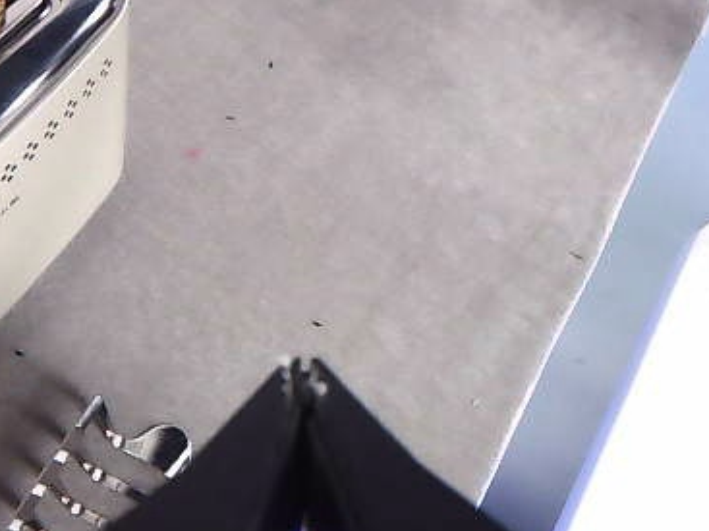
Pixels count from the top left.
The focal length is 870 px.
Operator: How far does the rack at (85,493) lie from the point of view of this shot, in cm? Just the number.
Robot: 45.1
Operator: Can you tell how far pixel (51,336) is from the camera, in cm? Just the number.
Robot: 48.0
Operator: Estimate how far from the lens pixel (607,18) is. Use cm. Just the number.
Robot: 67.9
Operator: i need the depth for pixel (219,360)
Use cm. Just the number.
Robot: 49.7
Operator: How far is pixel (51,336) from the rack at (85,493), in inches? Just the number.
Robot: 3.4
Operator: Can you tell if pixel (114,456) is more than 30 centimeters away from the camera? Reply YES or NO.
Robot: YES
